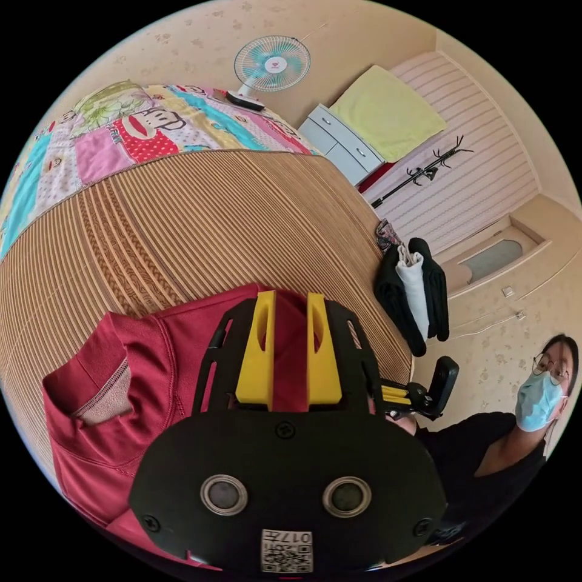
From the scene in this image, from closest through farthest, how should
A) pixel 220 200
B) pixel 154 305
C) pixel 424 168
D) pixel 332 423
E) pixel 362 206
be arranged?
pixel 332 423 < pixel 154 305 < pixel 220 200 < pixel 362 206 < pixel 424 168

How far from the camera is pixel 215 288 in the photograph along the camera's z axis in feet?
0.692

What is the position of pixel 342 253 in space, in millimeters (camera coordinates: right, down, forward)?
(133, -115, 439)

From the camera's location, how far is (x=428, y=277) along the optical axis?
427 mm

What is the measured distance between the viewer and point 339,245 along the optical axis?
44.4 centimetres

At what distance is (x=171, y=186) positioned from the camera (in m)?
0.211

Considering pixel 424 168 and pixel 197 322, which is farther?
pixel 424 168

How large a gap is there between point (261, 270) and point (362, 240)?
44.4 cm

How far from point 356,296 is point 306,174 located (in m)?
0.463

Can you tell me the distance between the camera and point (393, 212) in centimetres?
176.6

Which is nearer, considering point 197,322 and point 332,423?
point 332,423

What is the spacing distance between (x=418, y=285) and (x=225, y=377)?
562mm

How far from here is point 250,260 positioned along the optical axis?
256 mm

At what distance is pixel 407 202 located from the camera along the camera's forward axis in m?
1.598

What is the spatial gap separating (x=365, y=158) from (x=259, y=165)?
1.455m

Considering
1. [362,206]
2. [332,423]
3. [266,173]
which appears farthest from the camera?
[362,206]

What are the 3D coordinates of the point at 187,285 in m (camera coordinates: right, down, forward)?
(-0.132, -0.013, 0.188)

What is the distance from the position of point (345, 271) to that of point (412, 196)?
202.8 cm

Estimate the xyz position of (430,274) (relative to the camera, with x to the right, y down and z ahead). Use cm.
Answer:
(41.7, -6.8, 41.7)

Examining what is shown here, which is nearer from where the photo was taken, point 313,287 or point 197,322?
point 197,322

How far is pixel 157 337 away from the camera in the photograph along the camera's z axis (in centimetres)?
14.0

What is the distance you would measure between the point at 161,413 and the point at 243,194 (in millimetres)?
373

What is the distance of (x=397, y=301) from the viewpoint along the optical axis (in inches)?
17.29
